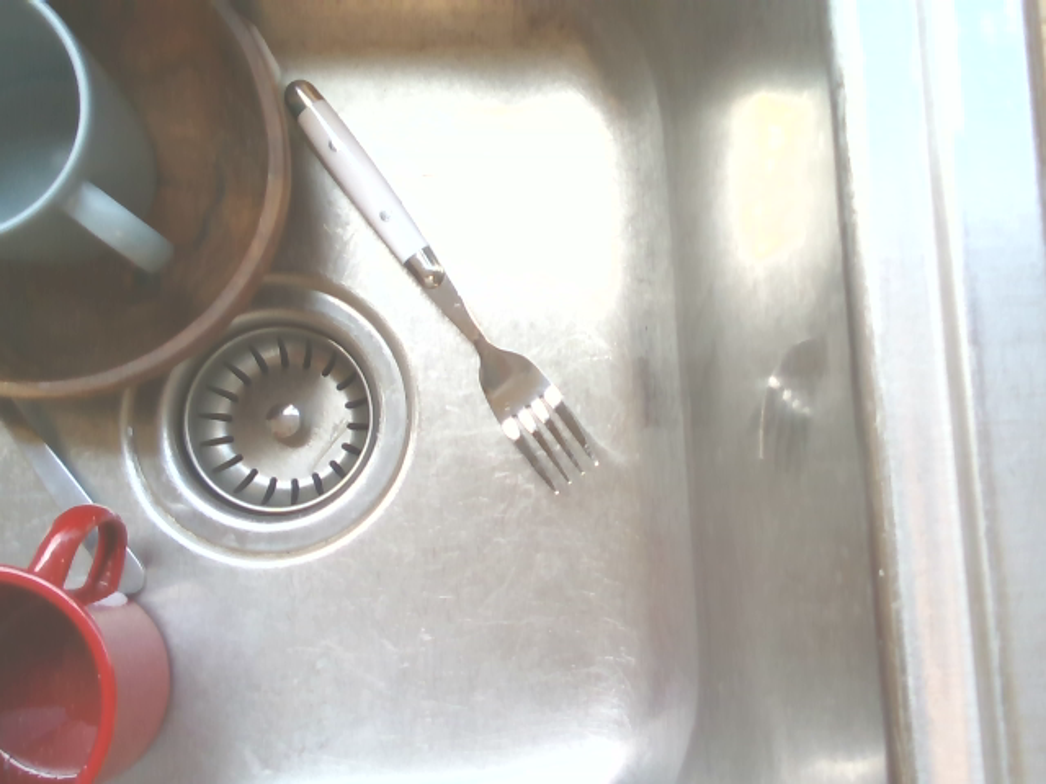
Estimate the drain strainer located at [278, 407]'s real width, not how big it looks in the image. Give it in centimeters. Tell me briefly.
Roughly 7.6 centimetres.
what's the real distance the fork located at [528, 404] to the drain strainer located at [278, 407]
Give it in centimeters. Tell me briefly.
That's roughly 10.3 centimetres.
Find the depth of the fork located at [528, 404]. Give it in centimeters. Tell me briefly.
Depth: 40.5 centimetres.
